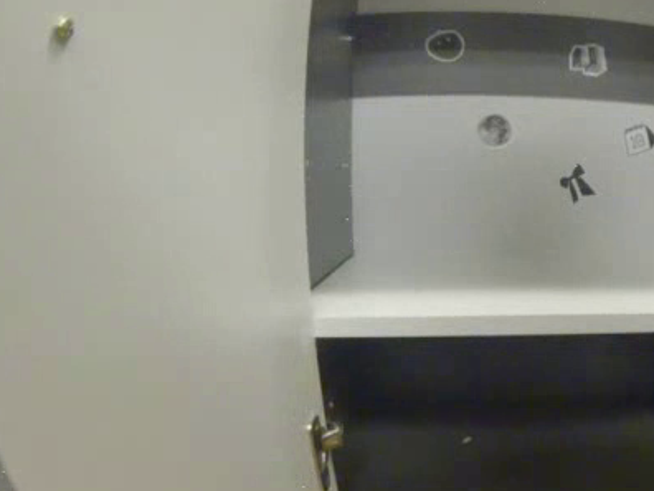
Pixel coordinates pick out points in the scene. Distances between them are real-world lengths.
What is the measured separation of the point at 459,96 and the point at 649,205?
0.239 meters

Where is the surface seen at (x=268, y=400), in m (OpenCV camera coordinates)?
(-0.033, 0.086, 0.256)

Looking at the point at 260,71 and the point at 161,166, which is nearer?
the point at 161,166

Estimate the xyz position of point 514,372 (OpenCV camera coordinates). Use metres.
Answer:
(0.203, 0.158, 0.535)

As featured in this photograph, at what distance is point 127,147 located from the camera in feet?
0.492

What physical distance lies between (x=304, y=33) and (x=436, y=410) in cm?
45.8

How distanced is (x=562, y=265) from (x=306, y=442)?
0.347 m

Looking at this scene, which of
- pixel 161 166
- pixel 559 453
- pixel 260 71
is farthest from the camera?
pixel 559 453

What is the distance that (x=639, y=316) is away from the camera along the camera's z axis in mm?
281

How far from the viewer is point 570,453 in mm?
429

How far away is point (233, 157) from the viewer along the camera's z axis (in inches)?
8.90

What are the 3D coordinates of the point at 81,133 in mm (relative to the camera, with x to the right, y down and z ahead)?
(-67, -35, 127)

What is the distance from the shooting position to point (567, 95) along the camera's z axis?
0.486m

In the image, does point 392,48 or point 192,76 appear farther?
point 392,48

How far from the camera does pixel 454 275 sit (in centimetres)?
43.8

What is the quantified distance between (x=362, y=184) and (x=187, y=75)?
1.253 ft

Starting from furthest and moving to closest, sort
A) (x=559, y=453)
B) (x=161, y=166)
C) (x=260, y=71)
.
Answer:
1. (x=559, y=453)
2. (x=260, y=71)
3. (x=161, y=166)

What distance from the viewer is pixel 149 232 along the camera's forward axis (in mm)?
164

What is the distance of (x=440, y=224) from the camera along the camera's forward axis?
0.535 meters

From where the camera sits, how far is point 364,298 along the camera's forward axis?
1.243ft

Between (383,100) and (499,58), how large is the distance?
12.9 cm

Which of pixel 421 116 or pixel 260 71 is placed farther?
pixel 421 116

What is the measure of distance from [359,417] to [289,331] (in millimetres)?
321
